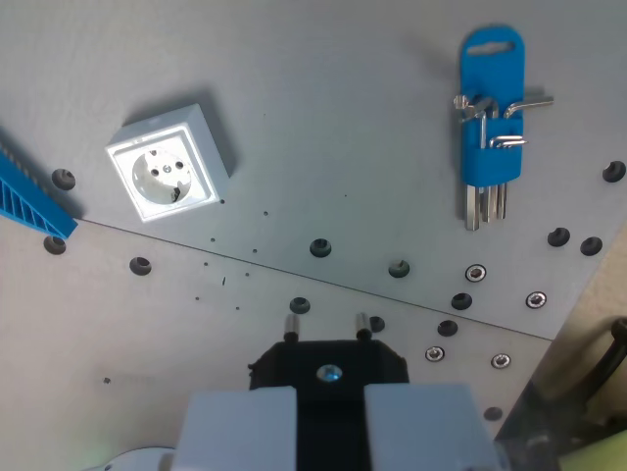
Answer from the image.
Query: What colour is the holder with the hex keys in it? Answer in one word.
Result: Blue
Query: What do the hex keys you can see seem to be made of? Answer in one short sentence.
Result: They seem to be made of metal.
Query: Distance, the white socket near <169, 167> to the grey desk near <333, 137>? A rough figure will do.
Result: 5 inches
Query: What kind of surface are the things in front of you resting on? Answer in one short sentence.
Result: They are on a flat grey work surface with holes in it.
